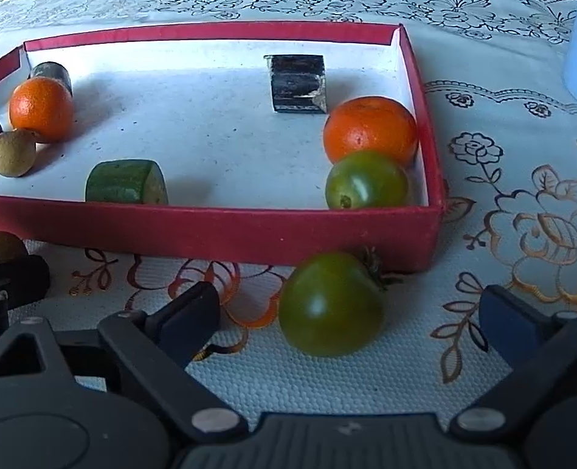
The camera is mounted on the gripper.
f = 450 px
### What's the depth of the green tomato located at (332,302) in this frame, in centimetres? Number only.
13.4

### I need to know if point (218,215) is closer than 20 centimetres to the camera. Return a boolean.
True

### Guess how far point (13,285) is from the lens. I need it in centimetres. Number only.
15.5

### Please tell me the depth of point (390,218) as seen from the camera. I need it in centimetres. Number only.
15.0

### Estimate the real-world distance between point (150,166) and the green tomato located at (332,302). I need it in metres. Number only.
0.091

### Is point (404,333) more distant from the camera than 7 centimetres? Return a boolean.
True

